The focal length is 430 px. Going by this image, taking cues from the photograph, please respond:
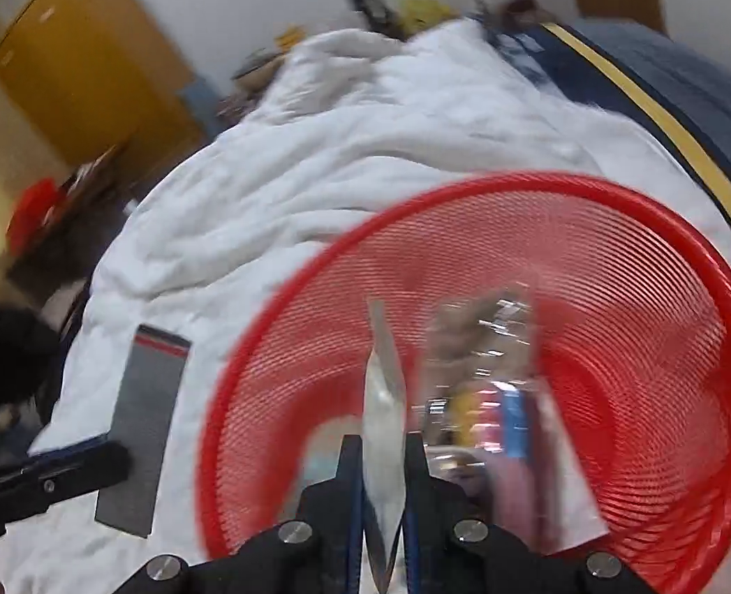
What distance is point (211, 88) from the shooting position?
2.37m

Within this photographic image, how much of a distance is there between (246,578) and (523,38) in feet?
4.64

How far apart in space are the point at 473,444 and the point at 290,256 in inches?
11.22

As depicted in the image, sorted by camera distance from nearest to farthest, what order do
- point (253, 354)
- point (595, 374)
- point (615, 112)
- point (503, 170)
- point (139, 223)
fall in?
1. point (595, 374)
2. point (253, 354)
3. point (503, 170)
4. point (615, 112)
5. point (139, 223)

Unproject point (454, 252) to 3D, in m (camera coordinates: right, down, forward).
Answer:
(0.070, -0.036, 0.332)

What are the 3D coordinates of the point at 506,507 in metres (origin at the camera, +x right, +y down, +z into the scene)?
(0.059, 0.087, 0.156)

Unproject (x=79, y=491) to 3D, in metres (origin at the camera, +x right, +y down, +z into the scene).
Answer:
(-0.117, 0.075, 0.132)

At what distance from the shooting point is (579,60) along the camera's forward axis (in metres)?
0.85

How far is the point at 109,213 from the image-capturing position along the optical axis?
176.6 centimetres

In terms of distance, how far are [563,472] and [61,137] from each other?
286.3 centimetres

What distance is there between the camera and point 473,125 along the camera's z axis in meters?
0.54

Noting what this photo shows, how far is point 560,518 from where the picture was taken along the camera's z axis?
18.9cm

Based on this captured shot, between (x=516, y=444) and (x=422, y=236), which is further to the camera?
(x=422, y=236)

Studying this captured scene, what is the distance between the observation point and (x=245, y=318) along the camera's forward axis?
39.5cm

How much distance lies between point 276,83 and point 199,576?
867 mm

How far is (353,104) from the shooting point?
0.70 m

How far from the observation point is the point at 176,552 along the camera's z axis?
0.27 m

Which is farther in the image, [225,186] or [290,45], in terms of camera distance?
[290,45]

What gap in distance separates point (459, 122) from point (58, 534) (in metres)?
0.71

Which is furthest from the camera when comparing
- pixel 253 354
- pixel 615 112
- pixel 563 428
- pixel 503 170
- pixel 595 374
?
pixel 615 112

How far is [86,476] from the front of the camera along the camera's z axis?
13.4 cm

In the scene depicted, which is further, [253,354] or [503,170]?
[503,170]

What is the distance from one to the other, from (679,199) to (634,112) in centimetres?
31.5
